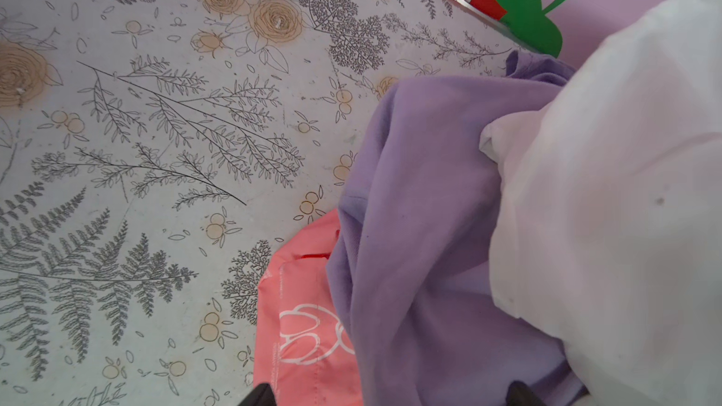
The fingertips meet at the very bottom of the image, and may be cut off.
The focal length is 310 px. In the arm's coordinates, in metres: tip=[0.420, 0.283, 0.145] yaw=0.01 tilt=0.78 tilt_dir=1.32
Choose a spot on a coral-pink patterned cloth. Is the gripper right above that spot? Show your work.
Coral-pink patterned cloth: pixel (308, 338)
Spot straight below the gripper: (372, 388)
Offset right in the picture ~ -0.022 m
Offset up in the picture ~ 0.012 m
Picture right, in the arm's axes = (cos(yaw), sin(yaw)) = (cos(0.01), sin(0.01)) = (1.000, 0.010)
Picture up, in the arm's axes = (-sin(yaw), cos(yaw)) = (-0.010, 1.000)
Move = offset right * picture right + offset up * picture up = -0.022 * (1.000, 0.010) + 0.012 * (-0.010, 1.000) = (-0.022, 0.012) m
Goal = tip + move = (0.420, 0.283) + (-0.022, 0.012) = (0.398, 0.295) m
Distance to move = sqrt((-0.022)**2 + 0.012**2) = 0.025 m
Lined up (within 0.02 m)? 0.025 >= 0.02, so no
